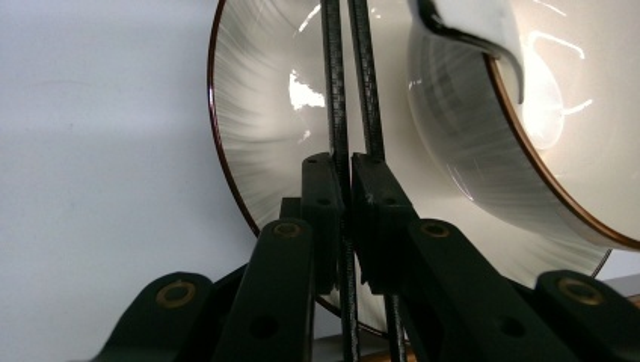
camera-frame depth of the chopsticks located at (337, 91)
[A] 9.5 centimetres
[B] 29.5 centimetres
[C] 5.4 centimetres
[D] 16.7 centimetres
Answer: [A] 9.5 centimetres
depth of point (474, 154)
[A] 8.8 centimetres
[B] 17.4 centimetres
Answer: [A] 8.8 centimetres
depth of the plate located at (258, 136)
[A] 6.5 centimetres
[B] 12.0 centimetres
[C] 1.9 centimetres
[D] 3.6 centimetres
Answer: [B] 12.0 centimetres
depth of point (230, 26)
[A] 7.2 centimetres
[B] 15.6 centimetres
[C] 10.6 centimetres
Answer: [C] 10.6 centimetres
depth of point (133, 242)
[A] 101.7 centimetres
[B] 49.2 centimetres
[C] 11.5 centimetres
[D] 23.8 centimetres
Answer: [C] 11.5 centimetres
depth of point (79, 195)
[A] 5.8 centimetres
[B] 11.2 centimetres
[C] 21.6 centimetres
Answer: [B] 11.2 centimetres
